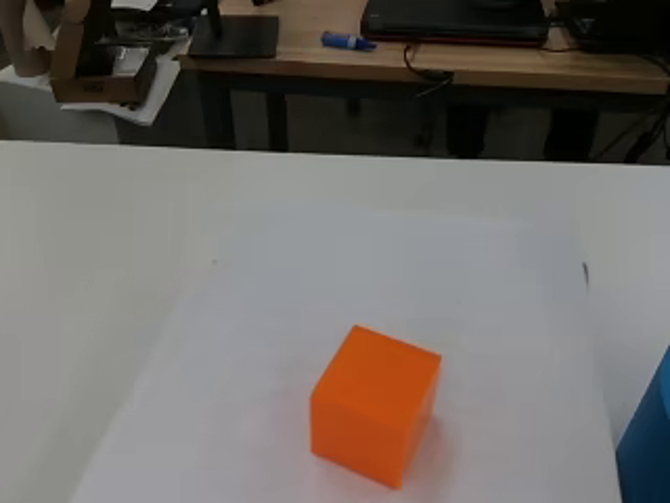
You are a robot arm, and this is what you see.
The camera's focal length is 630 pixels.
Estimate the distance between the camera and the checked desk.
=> I don't see the checked desk anywhere in the frame.
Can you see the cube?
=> yep
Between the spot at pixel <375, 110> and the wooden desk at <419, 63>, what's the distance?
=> That's roughly 127.3 cm.
